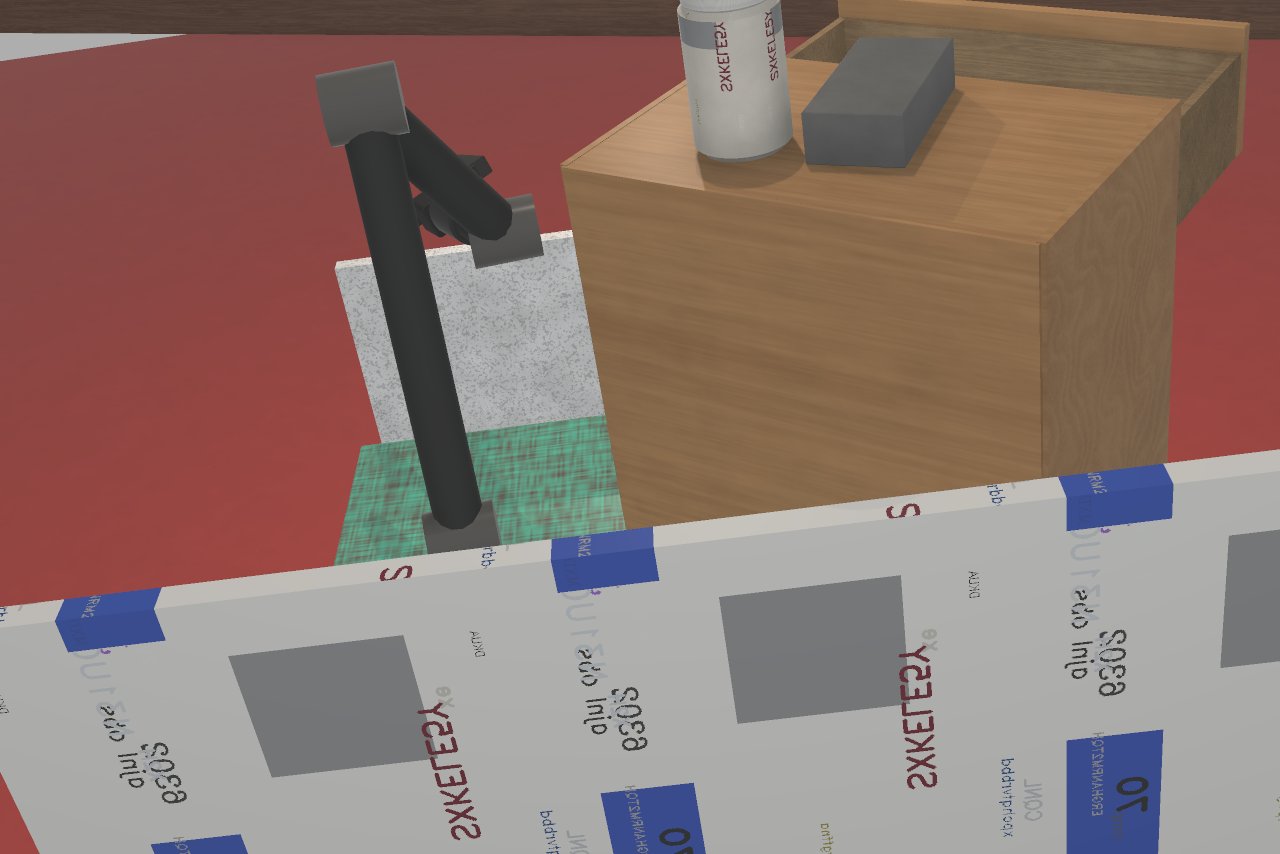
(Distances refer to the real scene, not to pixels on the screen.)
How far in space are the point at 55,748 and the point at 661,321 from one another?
58.6 centimetres

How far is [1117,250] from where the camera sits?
1221 mm

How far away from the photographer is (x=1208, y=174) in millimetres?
1405

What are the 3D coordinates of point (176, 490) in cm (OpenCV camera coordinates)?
(-94.7, 13.0, 335.8)

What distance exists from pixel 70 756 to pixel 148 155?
4.27 m

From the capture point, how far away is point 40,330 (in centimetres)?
407.4

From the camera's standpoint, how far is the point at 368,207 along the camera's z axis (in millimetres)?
1452

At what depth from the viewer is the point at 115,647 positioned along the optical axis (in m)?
0.96

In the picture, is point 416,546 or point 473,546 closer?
point 473,546

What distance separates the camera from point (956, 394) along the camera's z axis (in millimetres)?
1210

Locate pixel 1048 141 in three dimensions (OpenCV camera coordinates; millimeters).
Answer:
(308, -215, 1237)

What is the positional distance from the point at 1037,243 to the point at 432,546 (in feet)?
2.27

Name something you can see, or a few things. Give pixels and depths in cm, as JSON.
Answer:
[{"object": "box", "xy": [879, 102], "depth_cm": 123.5}]

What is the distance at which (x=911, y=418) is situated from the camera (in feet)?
4.09

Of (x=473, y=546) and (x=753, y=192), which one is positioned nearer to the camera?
(x=753, y=192)

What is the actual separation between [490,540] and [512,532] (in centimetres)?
25.2

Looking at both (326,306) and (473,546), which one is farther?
(326,306)

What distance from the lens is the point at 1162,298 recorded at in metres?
1.33
